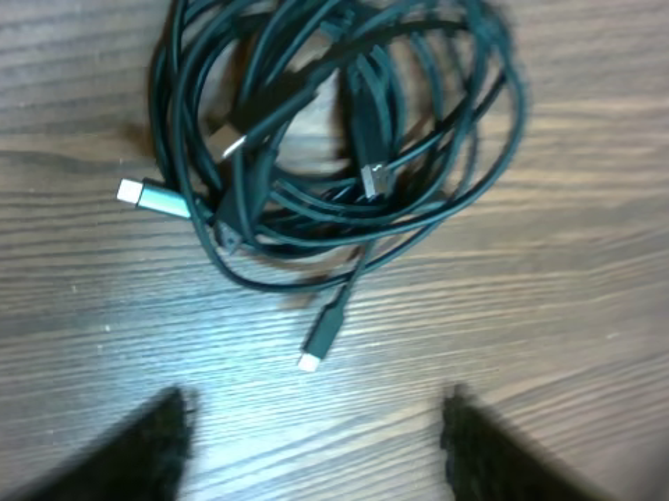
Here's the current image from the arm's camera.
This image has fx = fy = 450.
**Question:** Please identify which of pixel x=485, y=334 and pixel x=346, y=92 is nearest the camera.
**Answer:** Pixel x=346, y=92 is in front.

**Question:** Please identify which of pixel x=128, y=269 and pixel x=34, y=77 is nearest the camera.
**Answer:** Pixel x=34, y=77 is in front.

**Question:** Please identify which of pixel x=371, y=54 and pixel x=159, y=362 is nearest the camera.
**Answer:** Pixel x=371, y=54 is in front.

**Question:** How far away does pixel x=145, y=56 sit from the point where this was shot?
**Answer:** The depth is 162 mm.

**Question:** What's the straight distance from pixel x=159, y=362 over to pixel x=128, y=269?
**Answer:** Around 49 mm, point to point.

